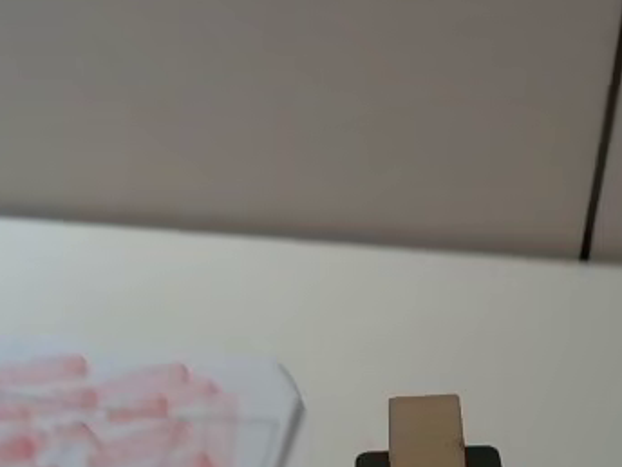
the spot at pixel x=395, y=111/the stamp near x=425, y=462 farther from lens: spot at pixel x=395, y=111
camera range to the spot at pixel x=6, y=8 (mm): 331
est. distance the stamp near x=425, y=462 to the spot at pixel x=395, y=111 (mm): 183
camera range to the spot at pixel x=527, y=138 (mm): 300
the spot at pixel x=599, y=333 distance from lens (mm): 289
range to the spot at pixel x=257, y=381 (mm): 291
dist the spot at pixel x=55, y=180 to the spot at pixel x=6, y=8 (mm): 87
distance the spot at pixel x=487, y=111 to the spot at pixel x=257, y=381 (mm): 147
